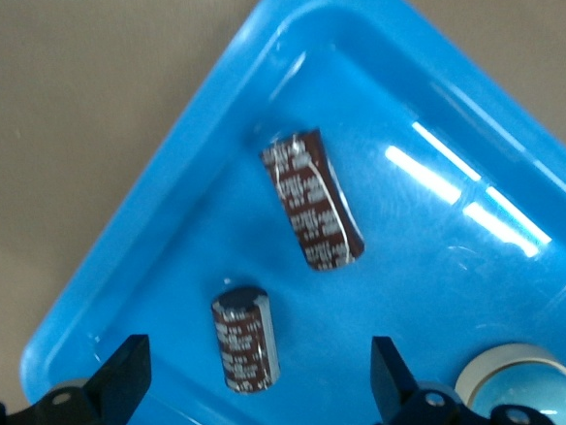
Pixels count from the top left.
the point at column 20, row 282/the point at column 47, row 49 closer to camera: point at column 47, row 49
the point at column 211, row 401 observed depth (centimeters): 22.4
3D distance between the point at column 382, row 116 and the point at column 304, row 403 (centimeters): 16.9
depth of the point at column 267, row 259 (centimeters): 19.9
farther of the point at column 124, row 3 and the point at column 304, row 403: point at column 304, row 403
